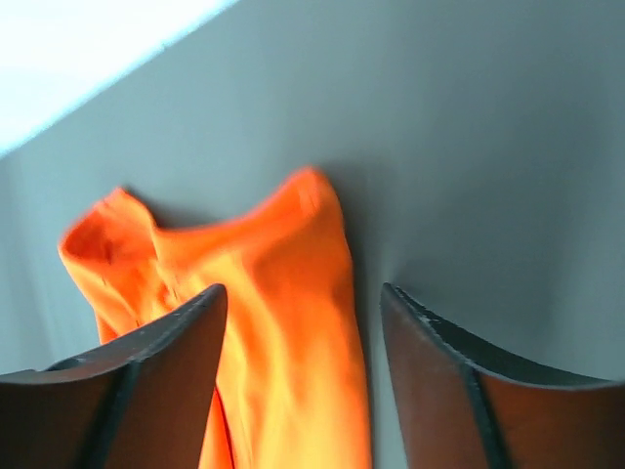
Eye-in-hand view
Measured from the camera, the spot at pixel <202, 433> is 11 centimetres away.
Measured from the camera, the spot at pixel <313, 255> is 15 centimetres away.
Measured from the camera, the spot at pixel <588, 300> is 11 centimetres away.
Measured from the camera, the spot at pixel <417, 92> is 13 centimetres away.
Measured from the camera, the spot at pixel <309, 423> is 16 centimetres away.
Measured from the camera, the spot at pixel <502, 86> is 11 centimetres away.
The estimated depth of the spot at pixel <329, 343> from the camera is 15 centimetres.
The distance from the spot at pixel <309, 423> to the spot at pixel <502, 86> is 14 centimetres.
